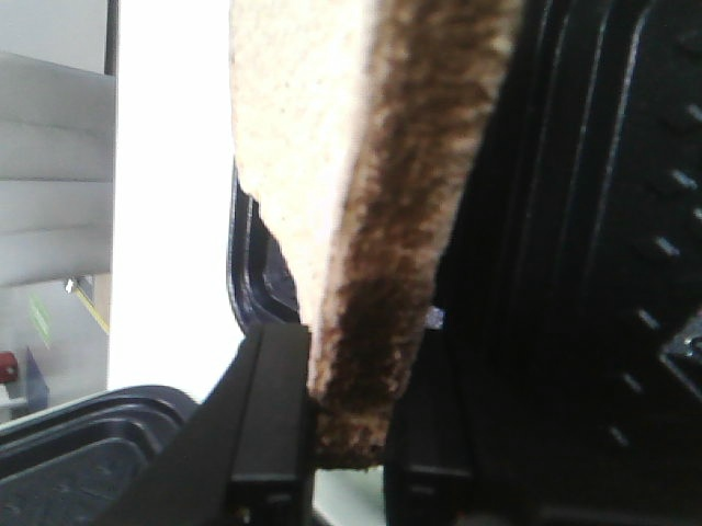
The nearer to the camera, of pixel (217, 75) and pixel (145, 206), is pixel (217, 75).
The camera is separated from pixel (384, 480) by 86 millimeters.
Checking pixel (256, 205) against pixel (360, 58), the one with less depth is pixel (360, 58).
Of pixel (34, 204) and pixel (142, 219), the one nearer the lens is pixel (142, 219).
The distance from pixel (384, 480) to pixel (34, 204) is 1346 millimeters.
